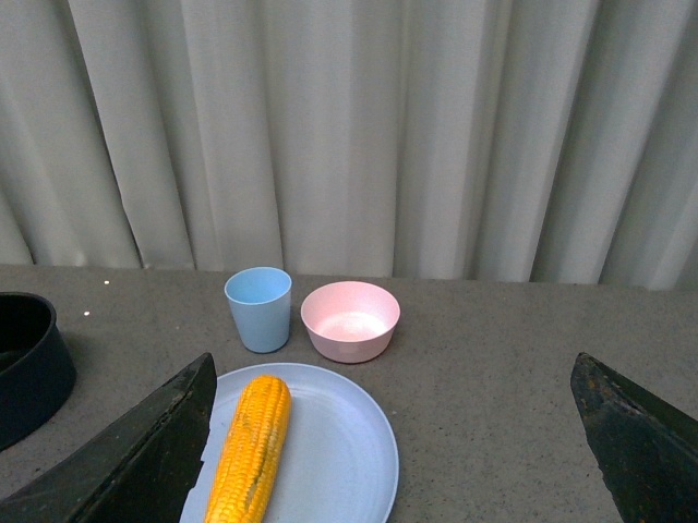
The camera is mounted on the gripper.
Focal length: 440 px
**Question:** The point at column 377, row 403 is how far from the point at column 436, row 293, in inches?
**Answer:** About 9.1 inches apart.

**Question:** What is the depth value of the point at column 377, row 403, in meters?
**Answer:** Around 0.463 meters.

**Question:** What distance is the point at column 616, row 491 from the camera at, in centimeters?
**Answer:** 8.6 centimeters, roughly.

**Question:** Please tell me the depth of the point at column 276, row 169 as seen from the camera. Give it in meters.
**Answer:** It's 0.613 meters away.

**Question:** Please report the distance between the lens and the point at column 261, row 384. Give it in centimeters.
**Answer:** I'd say 41.4 centimeters.

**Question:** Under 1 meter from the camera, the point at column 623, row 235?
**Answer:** yes

